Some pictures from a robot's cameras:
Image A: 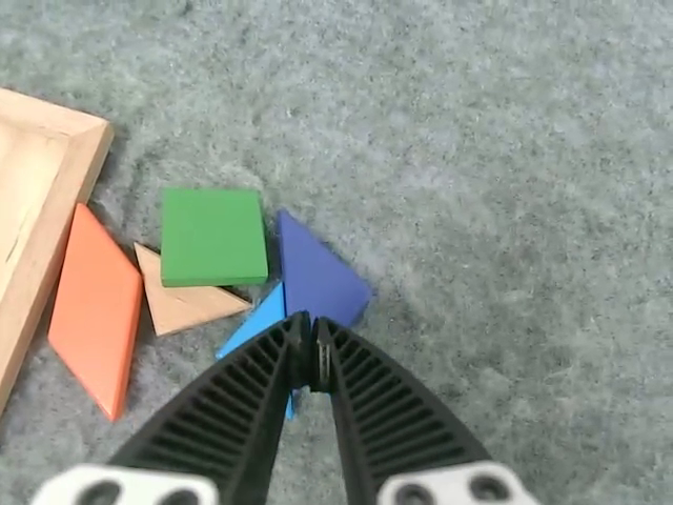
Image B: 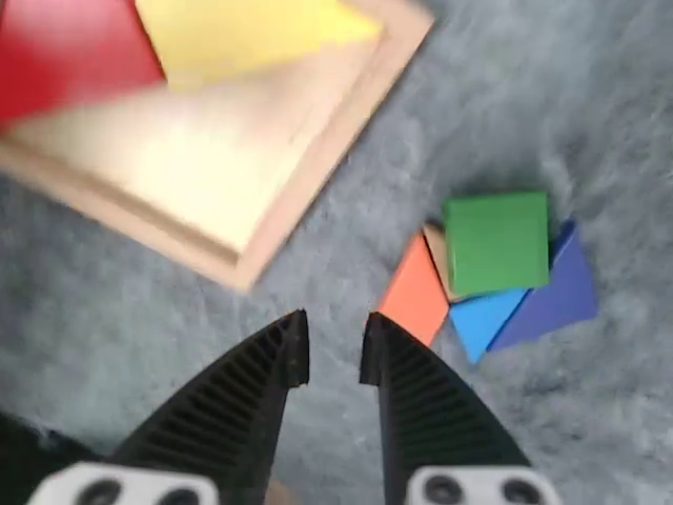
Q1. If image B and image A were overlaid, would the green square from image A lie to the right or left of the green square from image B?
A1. left

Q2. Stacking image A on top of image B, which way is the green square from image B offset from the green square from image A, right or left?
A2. right

